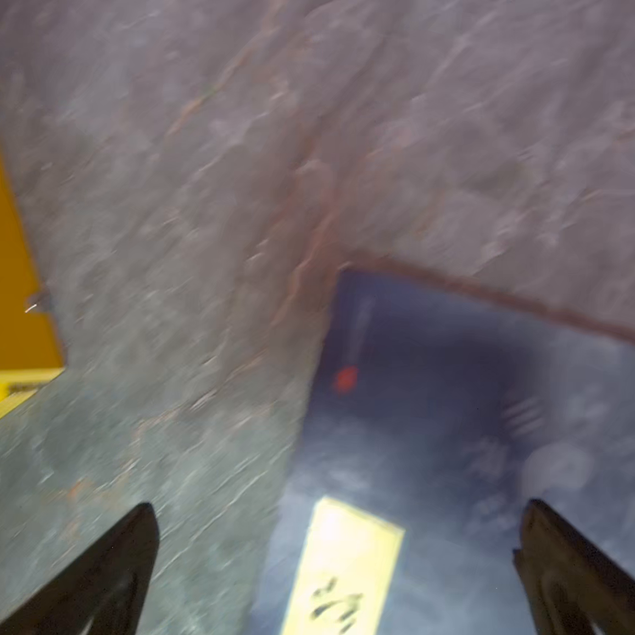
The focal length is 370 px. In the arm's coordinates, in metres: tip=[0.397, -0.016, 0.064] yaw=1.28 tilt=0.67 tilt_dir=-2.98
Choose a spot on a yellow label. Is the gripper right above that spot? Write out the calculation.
Yellow label: pixel (352, 545)
Going straight down, the gripper lands at: (364, 483)
Error right in the picture ~ -0.005 m
Error up in the picture ~ -0.019 m
Picture right, in the arm's axes = (cos(yaw), sin(yaw)) = (cos(1.28), sin(1.28)) = (0.287, 0.958)
Picture up, in the arm's axes = (-sin(yaw), cos(yaw)) = (-0.958, 0.287)
Move = error right * picture right + error up * picture up = -0.005 * (0.287, 0.958) + (-0.019) * (-0.958, 0.287) = (0.017, -0.010) m
New position = tip + move = (0.397, -0.016) + (0.017, -0.010) = (0.414, -0.026) m
Distance to move = sqrt(0.017**2 + (-0.010)**2) = 0.01972 m
Lined up (within 0.02 m)? 0.01972 < 0.02, so yes
